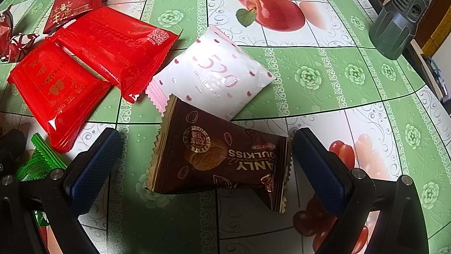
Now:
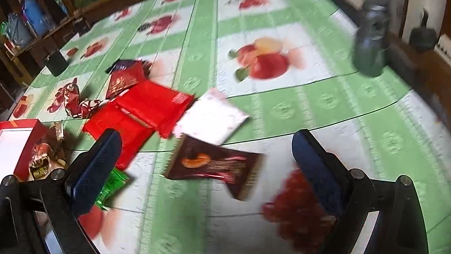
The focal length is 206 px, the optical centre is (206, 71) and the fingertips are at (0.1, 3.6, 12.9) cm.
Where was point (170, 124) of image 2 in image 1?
[141, 78]
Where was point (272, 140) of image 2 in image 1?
[301, 119]
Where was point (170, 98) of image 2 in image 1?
[140, 35]
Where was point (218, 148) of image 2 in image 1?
[233, 127]
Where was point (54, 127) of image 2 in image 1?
out of view
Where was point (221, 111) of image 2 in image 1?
[236, 64]
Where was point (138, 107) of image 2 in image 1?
[88, 47]
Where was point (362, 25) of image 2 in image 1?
[399, 2]
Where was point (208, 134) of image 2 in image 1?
[215, 101]
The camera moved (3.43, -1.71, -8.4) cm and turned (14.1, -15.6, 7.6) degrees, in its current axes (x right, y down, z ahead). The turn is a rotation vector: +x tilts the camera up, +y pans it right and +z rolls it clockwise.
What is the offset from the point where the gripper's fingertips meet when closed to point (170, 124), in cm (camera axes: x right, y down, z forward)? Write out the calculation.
In image 1: (141, 78)
Lens distortion: small
Without the rotation = (141, 78) rotated by (-14.1, 15.6, -7.6) degrees = (203, 134)
Disparity in x = 203 − 170 = 33 px
Pixels from centre = 203 − 206 = -3 px
Depth = (focal length × move right − pixels from centre × move ahead) / disparity = (206 × 3.43 − (-3) × (-8.4)) / 33 = (706.58 − 25.2) / 33 = 681.38 / 33 = 20.6 cm
Right of the camera ≈ -3.7 cm
Down from the camera ≈ 5.5 cm
From the fingertips = (right, down, depth) − fingertips = (-3.7, 5.5, 20.6) − (0.1, 3.6, 12.9) = (-3.8, 1.9, 7.7) cm
Between the fingers? no
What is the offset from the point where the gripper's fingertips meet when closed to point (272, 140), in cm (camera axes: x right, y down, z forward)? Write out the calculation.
In image 1: (301, 119)
Lens distortion: large, but it mostly cancels out here
Without the rotation = (301, 119) rotated by (-14.1, 15.6, -7.6) degrees = (408, 172)
Disparity in x = 408 − 272 = 136 px
Pixels from centre = 408 − 206 = 202 px
Depth = (focal length × move right − pixels from centre × move ahead) / disparity = (206 × 3.43 − 202 × (-8.4)) / 136 = (706.58 − (-1696.8)) / 136 = 2403.38 / 136 = 17.7 cm
Right of the camera ≈ 6.2 cm
Down from the camera ≈ 6.4 cm
From the fingertips = (right, down, depth) − fingertips = (6.2, 6.4, 17.7) − (0.1, 3.6, 12.9) = (6.1, 2.8, 4.8) cm
Between the fingers? no
